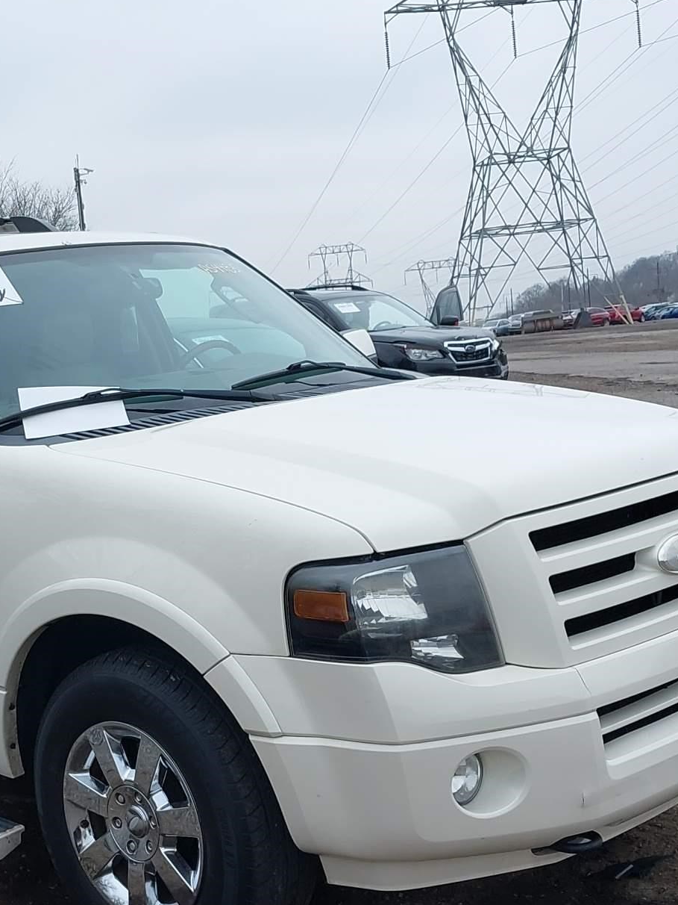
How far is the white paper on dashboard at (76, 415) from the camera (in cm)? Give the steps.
Endpoints: (22, 423), (127, 410)
True size: about 30.8 cm
Size in pixels = sqrt((127 - 22)^2 + (423 - 410)^2) = 106 px
Focal length: about 1450 px
Depth = focal length * true size / size in pixels = 1450 * 30.8 / 106 = 421.3 cm
